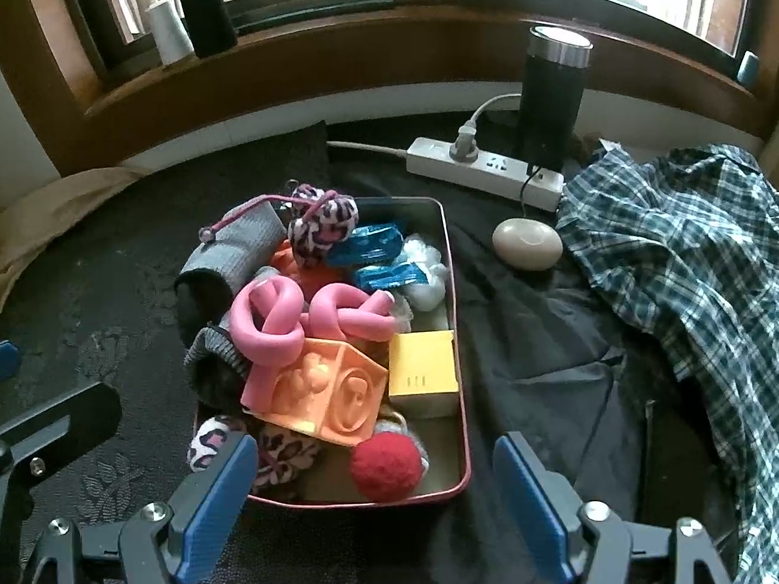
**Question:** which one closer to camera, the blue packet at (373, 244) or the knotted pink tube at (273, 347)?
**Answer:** The knotted pink tube.

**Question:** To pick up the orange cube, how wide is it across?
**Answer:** 64 millimetres.

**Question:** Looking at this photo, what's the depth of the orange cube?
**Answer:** 190 millimetres.

